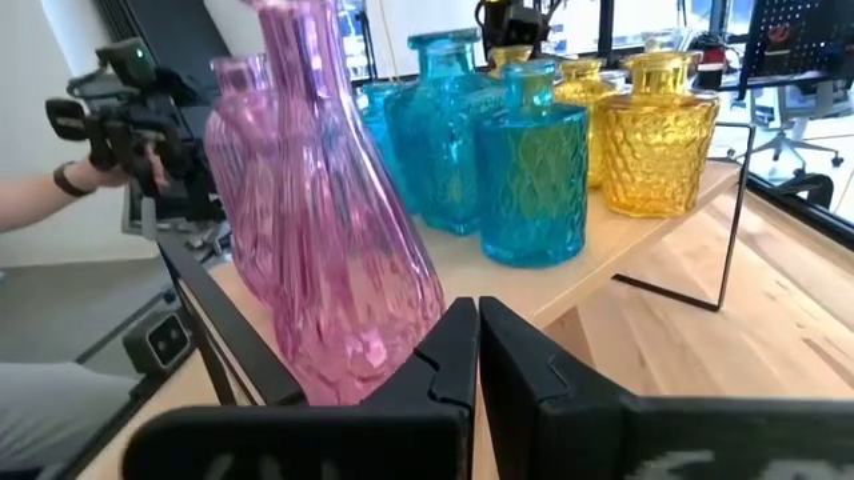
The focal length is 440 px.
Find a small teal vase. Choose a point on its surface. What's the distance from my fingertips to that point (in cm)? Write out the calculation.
Where the fingertips would meet: pixel (477, 314), depth ≈ 10.9 cm
Small teal vase: pixel (434, 108), depth ≈ 26.6 cm
Forward = object depth − fingertip depth = 26.6 − 10.9 = 15.7 cm
Right of the fingertips ≈ -1.1 cm
Down from the fingertips ≈ -10.0 cm
Straight-line distance = √(forward² + right² + down²) = √(15.7² + (-1.1)² + (-10.0)²) = 18.6 cm
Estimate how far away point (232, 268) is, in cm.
28.9
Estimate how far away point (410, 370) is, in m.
0.07
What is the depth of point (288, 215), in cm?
14.2
